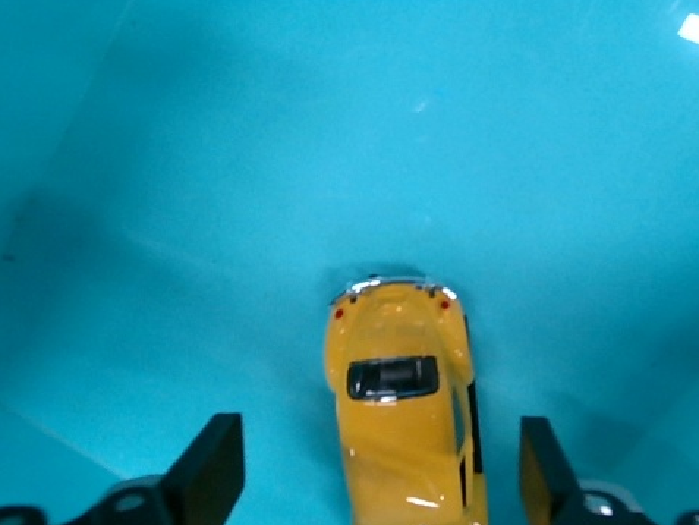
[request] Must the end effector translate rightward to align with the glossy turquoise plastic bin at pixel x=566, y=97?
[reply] Yes.
